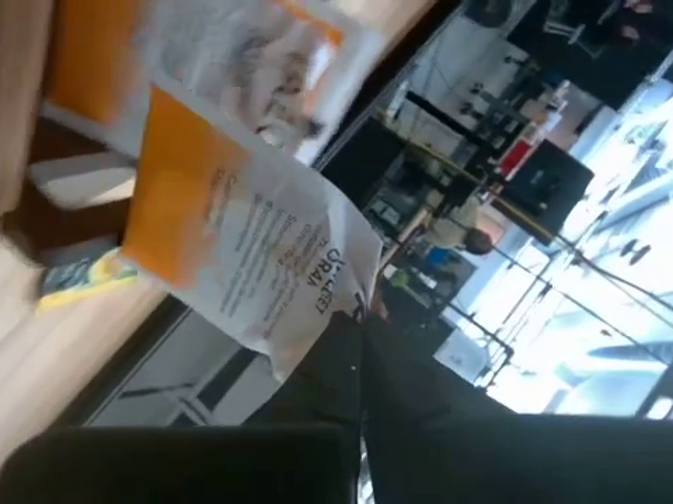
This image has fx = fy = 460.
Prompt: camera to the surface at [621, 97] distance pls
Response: 347 cm

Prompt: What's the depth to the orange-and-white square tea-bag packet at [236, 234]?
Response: 11 cm

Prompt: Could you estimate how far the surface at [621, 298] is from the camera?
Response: 315 cm

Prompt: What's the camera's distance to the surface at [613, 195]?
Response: 334 cm

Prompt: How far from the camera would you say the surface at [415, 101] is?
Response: 338 cm

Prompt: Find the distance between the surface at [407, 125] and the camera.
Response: 341 cm

